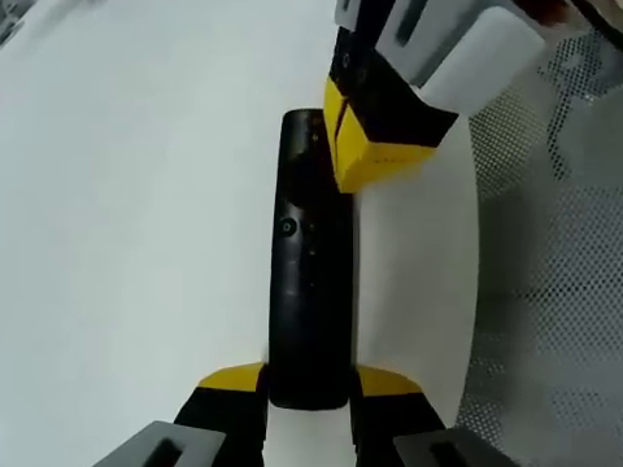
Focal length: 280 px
how much deeper in the frame is the spot at pixel (332, 1) than the spot at pixel (134, 323)
Give it in cm.
Estimated 6.0 centimetres.
how much deeper in the frame is the spot at pixel (414, 210) than the spot at pixel (288, 282)
Give it in cm.
Estimated 2.9 centimetres.
how much deeper in the frame is the spot at pixel (264, 66) than the spot at pixel (155, 288)
Give it in cm.
Estimated 3.2 centimetres.
Find the distance between the spot at pixel (367, 208) and the camera. Give it in cm.
The spot at pixel (367, 208) sits about 14.3 centimetres away.
